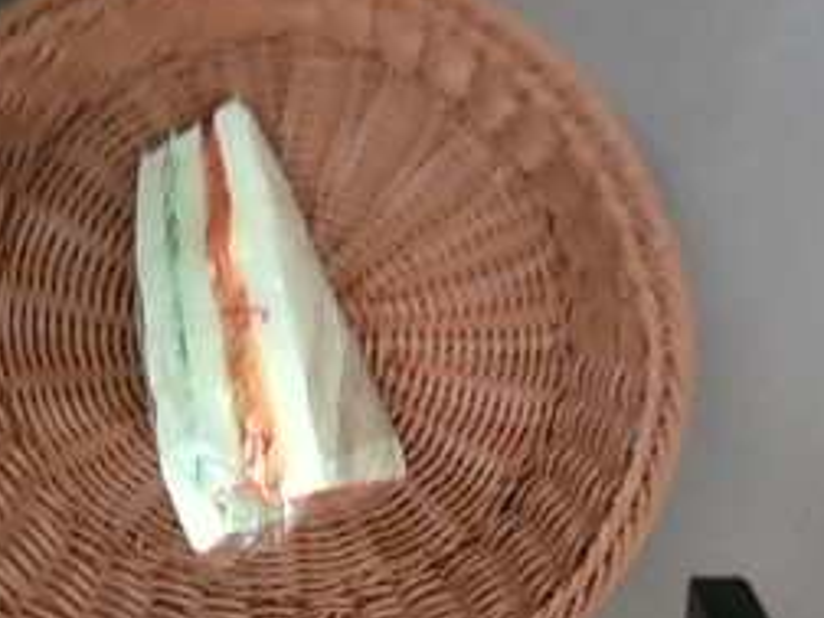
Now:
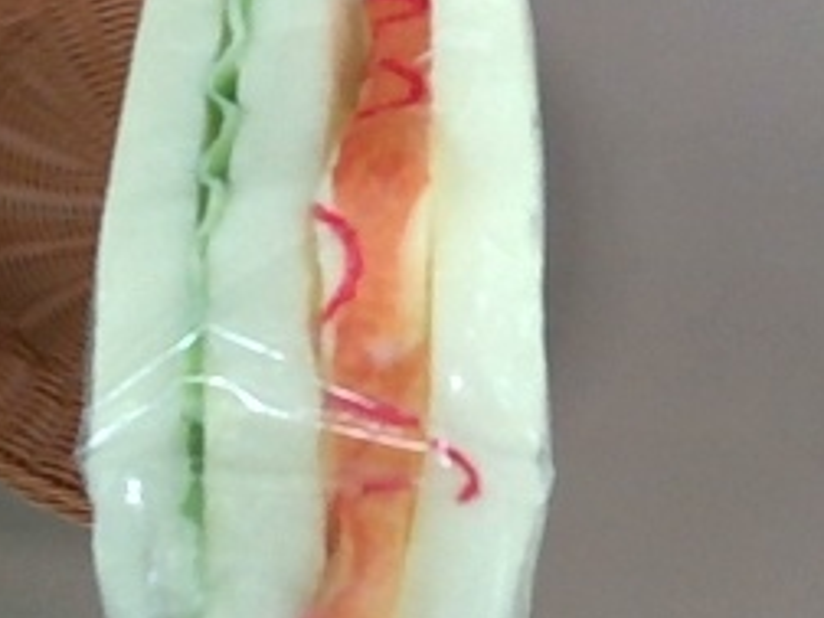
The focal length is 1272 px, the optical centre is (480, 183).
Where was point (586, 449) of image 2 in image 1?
out of view
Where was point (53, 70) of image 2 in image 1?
[190, 117]
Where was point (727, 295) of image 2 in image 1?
out of view
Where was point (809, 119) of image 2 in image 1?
out of view
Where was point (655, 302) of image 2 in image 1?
hidden
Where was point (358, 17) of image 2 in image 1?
moved
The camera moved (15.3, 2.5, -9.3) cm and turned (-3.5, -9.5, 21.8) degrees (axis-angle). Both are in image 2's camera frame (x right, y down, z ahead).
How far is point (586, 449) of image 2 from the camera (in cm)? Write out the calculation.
In image 1: out of view, so can't triangulate
Depth by eye ≈ 60.8 cm
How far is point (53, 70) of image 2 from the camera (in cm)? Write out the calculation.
In image 1: (190, 117)
Lens distortion: small
Without the rotation = (190, 117) rotated by (3.5, 9.5, -21.8) degrees = (382, 114)
Shift in x = 382 − 53 = 329 px
Pixels from centre = 382 − 480 = -98 px
Depth = (focal length × move right − pixels from centre × move ahead) ÷ shift = (1272 × 15.3 − (-98) × (-9.3)) ÷ 329 = (19461.6 − 911.4) ÷ 329 = 18550.2 ÷ 329 = 56.4 cm
